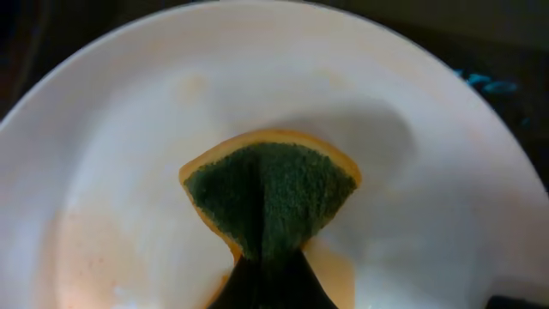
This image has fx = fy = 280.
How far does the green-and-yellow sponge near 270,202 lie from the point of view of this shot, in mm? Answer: 85
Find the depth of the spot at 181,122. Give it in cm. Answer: 10.2
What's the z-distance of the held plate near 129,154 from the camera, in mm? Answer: 103
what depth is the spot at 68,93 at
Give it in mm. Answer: 98
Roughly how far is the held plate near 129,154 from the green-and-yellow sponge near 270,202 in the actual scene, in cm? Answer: 5.8
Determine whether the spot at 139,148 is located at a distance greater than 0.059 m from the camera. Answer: Yes
